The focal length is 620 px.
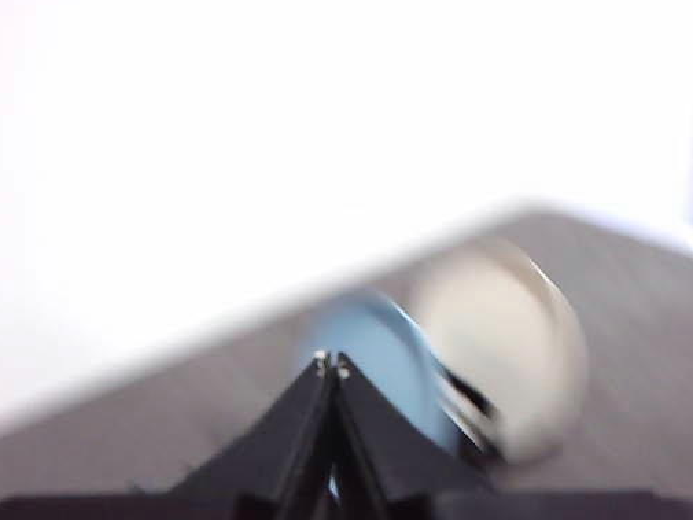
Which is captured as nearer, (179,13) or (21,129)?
(21,129)

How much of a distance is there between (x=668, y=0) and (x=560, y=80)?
0.292m

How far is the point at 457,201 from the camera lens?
44.28 inches

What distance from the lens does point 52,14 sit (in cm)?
67.2

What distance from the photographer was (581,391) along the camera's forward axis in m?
0.709

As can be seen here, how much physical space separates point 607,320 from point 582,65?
53.5 centimetres

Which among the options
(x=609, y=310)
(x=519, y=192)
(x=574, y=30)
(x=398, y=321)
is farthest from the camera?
(x=519, y=192)

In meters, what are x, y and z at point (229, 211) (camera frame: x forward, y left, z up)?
(0.886, 0.167, 0.069)

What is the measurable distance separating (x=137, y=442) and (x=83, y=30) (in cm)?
46.6

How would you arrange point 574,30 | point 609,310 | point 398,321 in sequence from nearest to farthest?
point 398,321 < point 609,310 < point 574,30

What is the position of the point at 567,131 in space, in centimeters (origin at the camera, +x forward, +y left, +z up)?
(118.7, -41.7, 24.4)

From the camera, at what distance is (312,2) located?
32.62 inches

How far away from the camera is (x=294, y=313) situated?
0.903 metres

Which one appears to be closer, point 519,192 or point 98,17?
point 98,17

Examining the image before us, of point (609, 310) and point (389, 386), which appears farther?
point (609, 310)

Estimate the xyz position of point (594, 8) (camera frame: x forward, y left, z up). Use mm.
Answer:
(1076, -425, 431)

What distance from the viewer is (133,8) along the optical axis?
28.18 inches

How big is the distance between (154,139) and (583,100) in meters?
0.804

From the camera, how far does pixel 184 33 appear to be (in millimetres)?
758

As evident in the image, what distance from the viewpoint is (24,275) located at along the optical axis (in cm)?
74.9

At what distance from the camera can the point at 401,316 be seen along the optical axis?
0.543 meters

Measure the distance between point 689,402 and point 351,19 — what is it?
633 mm

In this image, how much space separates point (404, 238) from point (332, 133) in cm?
23.7
